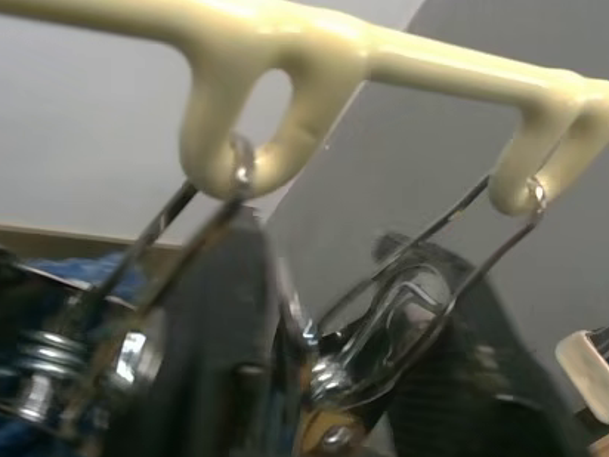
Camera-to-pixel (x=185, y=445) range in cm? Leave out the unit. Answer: 6.4
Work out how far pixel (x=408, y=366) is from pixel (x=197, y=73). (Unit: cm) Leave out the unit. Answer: 4.9
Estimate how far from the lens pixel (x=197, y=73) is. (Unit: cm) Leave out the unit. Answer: 7.7
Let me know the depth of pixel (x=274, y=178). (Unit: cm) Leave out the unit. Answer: 9.1
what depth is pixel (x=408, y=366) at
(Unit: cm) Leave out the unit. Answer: 8.1
